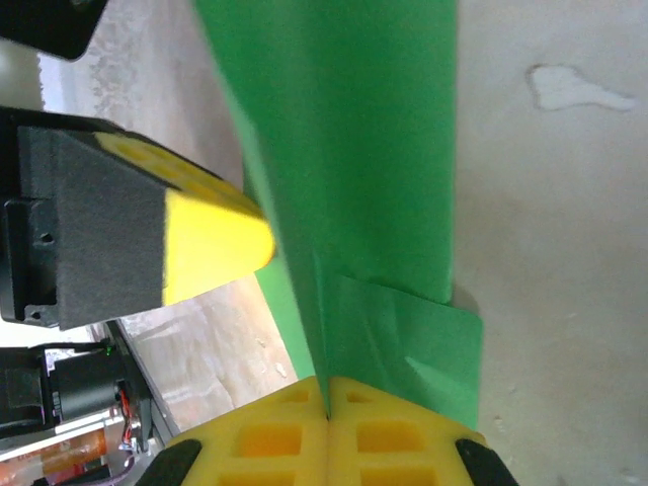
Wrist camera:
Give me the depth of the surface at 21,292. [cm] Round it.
13 centimetres
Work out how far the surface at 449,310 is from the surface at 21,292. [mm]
129 millimetres
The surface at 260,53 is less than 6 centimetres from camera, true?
nope
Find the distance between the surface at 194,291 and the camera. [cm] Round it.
12 centimetres
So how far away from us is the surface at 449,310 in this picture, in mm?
84 millimetres
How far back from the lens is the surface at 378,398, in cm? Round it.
8 centimetres
